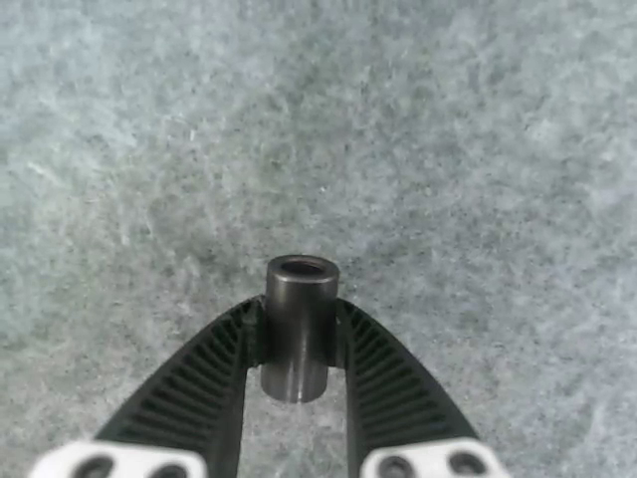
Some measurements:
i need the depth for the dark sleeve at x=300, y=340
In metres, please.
0.113 m.

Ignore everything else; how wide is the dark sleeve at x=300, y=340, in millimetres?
18 mm.

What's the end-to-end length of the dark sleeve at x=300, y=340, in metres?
0.038 m.

